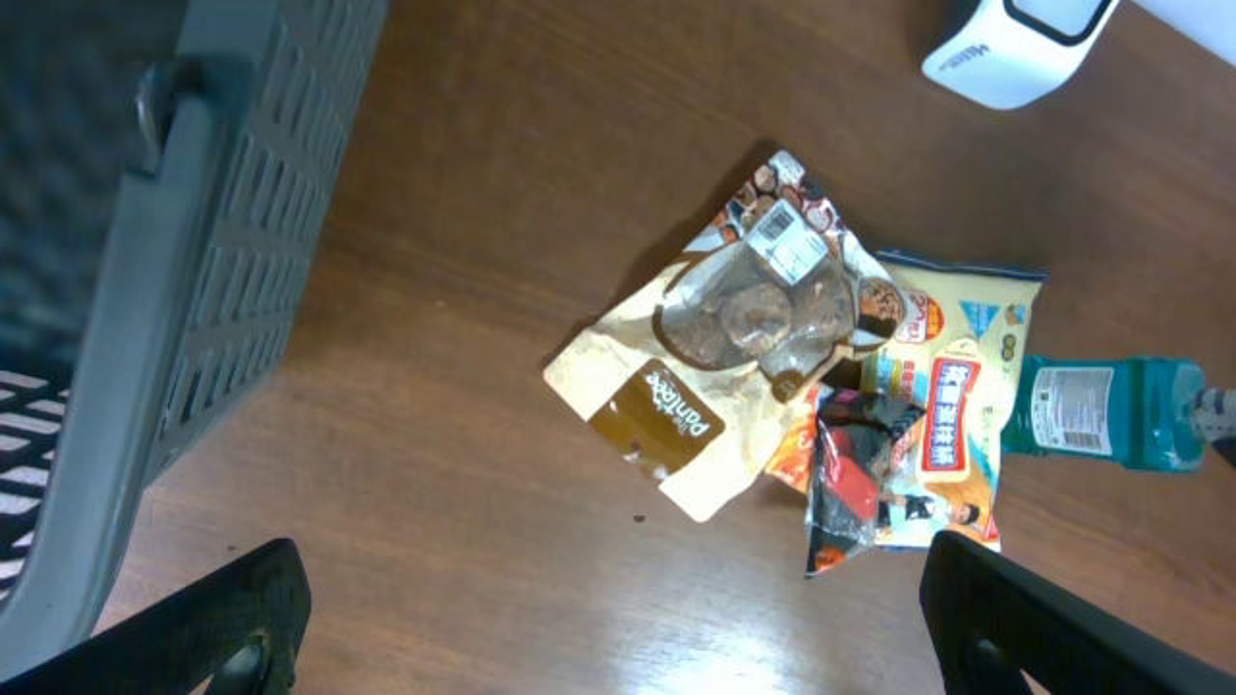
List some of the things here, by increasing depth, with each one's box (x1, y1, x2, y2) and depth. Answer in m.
- gray plastic basket: [0, 0, 386, 681]; 0.216 m
- teal bottle: [1002, 355, 1236, 473]; 0.409 m
- brown and beige snack bag: [545, 153, 906, 521]; 0.419 m
- white plastic device: [921, 0, 1120, 110]; 0.425 m
- red and black snack wrapper: [805, 388, 923, 577]; 0.437 m

